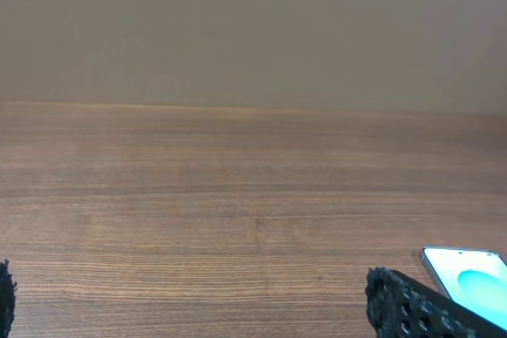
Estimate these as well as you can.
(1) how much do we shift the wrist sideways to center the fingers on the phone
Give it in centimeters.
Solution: right by 23.6
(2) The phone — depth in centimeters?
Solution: 32.3
